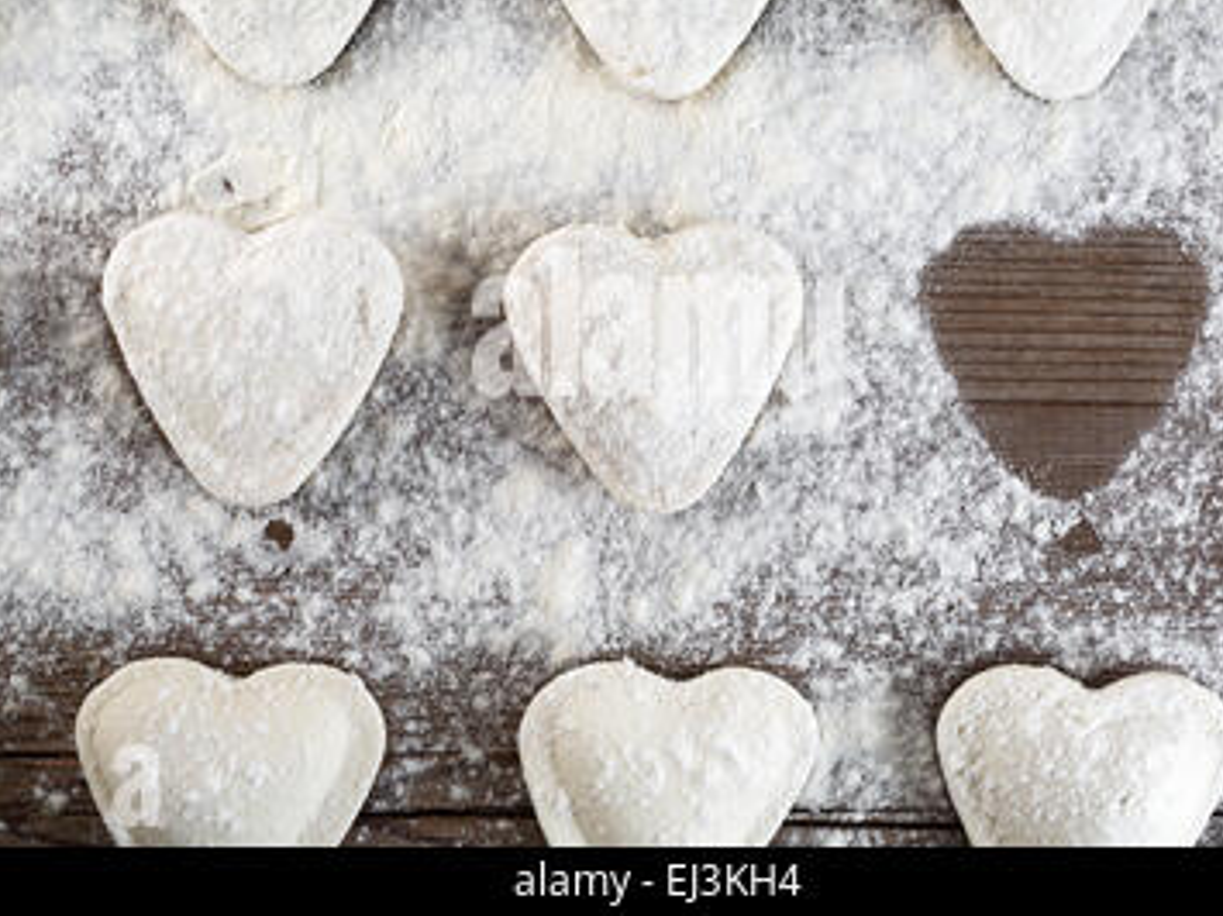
The distance from the camera to the flour-covered heart dumpling @ (229, 755) comes out to 450 millimetres.
Pixel (415, 576) has a depth from the camera of 464 millimetres.
Going straight from the flour-covered heart dumpling @ (229, 755) to pixel (370, 676) covers 27 millimetres.
The distance from the camera to pixel (976, 631) comes out to 466 millimetres.
Seen from the camera, pixel (384, 67) lies at a depth of 466 millimetres.
From the lens, pixel (370, 676) is about 463 millimetres away.
As the crow flies, pixel (415, 576) to pixel (976, 631) is 92 millimetres.
